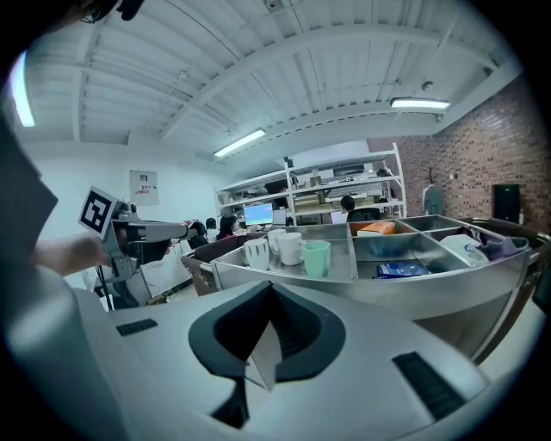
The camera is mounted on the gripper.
Compare the depth of the cup at <314, 257> and the mugs at <288, 246>; which is closer to the camera? cup
distance from the cup at <314, 257> to the mugs at <288, 246>? Give it in meters. Leave out the unit. 0.14
At what distance from the camera does the point at <265, 207> appear? Give it in meters. Leave out the unit. 2.25
Distance from camera to the point at <214, 178> minus distance to the point at <164, 186>: what is it? Give it in meters. Leave out the unit. 1.35
